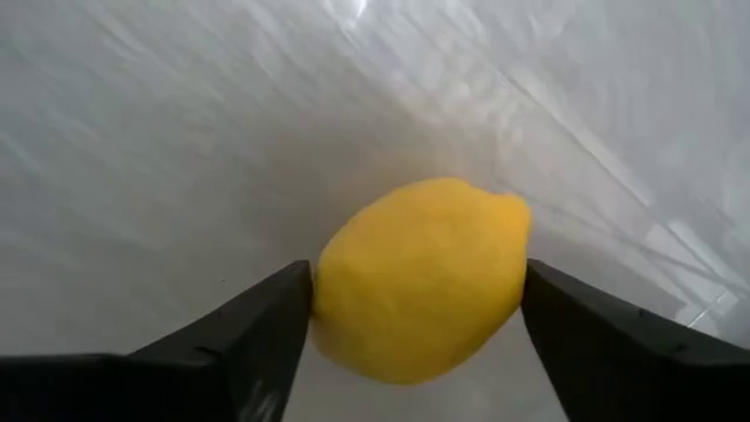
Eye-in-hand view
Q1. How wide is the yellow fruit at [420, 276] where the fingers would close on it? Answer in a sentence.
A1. The real width of the yellow fruit at [420, 276] is roughly 5.2 centimeters.

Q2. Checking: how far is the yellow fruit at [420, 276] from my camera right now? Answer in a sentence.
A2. The camera is separated from the yellow fruit at [420, 276] by 9.2 centimeters.

